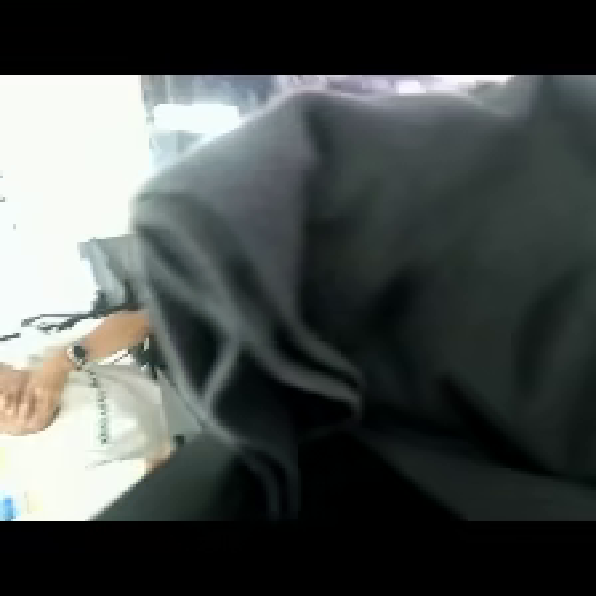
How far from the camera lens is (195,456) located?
12.2 centimetres

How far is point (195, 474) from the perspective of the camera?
113mm

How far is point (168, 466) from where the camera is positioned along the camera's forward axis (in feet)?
0.380
